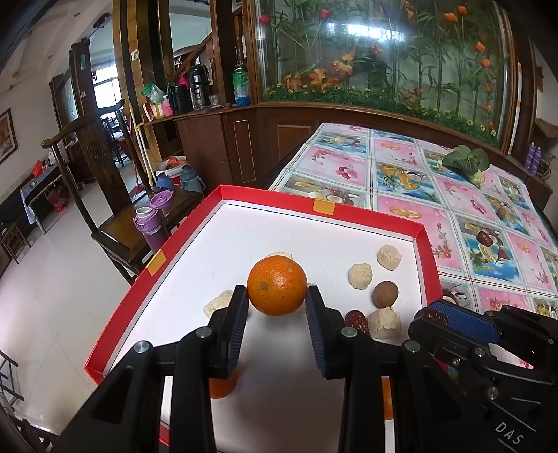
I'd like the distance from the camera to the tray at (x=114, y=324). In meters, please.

approx. 0.126 m

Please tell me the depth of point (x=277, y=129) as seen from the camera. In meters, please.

approx. 1.270 m

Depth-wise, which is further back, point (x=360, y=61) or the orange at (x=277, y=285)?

point (x=360, y=61)

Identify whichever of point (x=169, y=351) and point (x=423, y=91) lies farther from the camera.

point (x=423, y=91)

